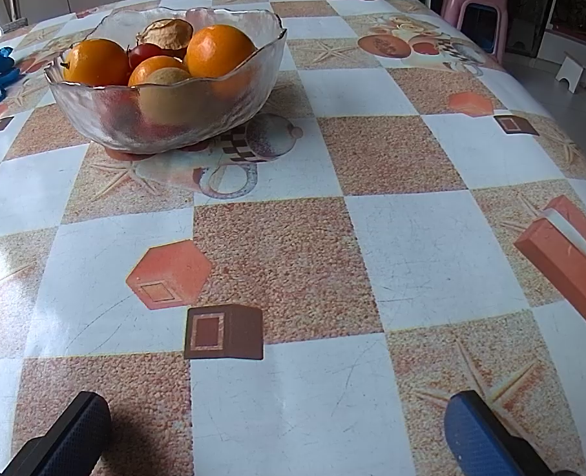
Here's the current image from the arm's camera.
Operator: Is the gap between the camera and the surface at [393, 121] smaller than 90 millimeters? Answer yes or no.
Robot: No.
Operator: Out of the surface at [353, 451] and the surface at [502, 341], which one is the farther away?
Robot: surface at [502, 341]
Operator: Work out how far the surface at [407, 393] is from the surface at [502, 341]. (in millimeters) No need to be exact.
Robot: 41
Operator: Estimate the distance between the camera and the surface at [77, 33]. (in millimeters) No need to be exact.
Robot: 351
